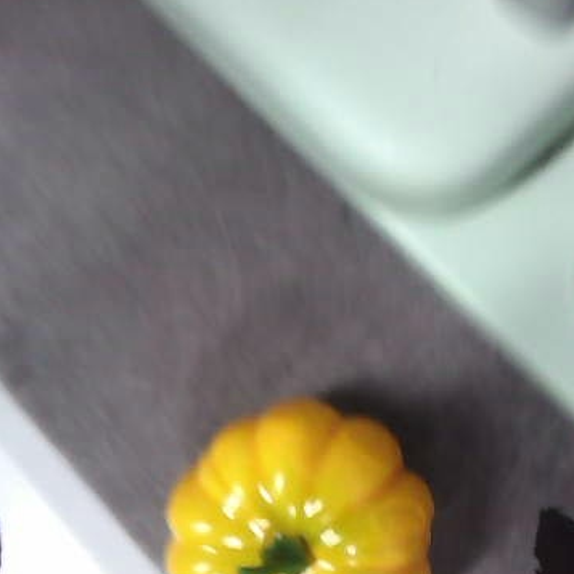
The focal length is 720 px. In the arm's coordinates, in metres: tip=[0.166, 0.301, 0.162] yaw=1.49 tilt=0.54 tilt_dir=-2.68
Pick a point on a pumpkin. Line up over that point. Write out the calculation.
Pumpkin: at (301, 534)
Going straight down, the gripper lands at: (361, 490)
Gap right in the picture ~ -0.017 m
Gap up in the picture ~ -0.013 m
Picture right, in the arm's axes = (cos(yaw), sin(yaw)) = (cos(1.49), sin(1.49)) = (0.081, 0.997)
Picture up, in the arm's axes = (-sin(yaw), cos(yaw)) = (-0.997, 0.081)
Move = gap right * picture right + gap up * picture up = -0.017 * (0.081, 0.997) + (-0.013) * (-0.997, 0.081) = (0.012, -0.018) m
Target = tip + move = (0.166, 0.301) + (0.012, -0.018) = (0.178, 0.283) m
Distance to move = sqrt(0.012**2 + (-0.018)**2) = 0.022 m
Lined up before moving (within 0.02 m)? 0.022 >= 0.02, so no
